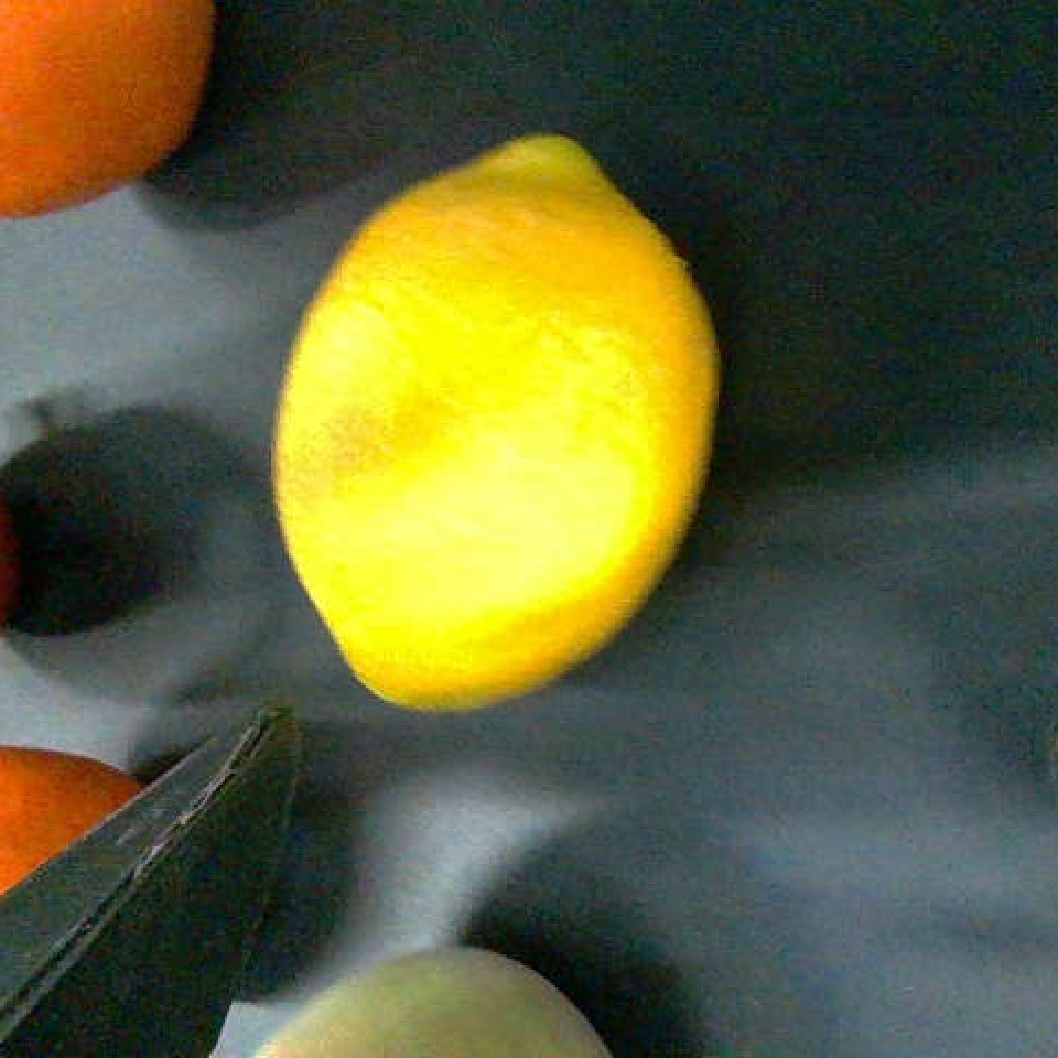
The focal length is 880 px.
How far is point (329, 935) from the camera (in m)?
0.198
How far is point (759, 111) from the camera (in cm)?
15.1
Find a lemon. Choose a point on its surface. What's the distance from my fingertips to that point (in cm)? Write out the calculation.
Where the fingertips would meet: at (664, 736), depth ≈ 10.0 cm
Lemon: at (497, 419), depth ≈ 11.3 cm
Ahead = object depth - fingertip depth = 11.3 - 10.0 = 1.3 cm
Right of the fingertips ≈ -2.1 cm
Down from the fingertips ≈ -3.8 cm
Distance = sqrt(ahead^2 + right^2 + down^2) = sqrt(1.3^2 + (-2.1)^2 + (-3.8)^2) = 4.5 cm
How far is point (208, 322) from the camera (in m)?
0.214
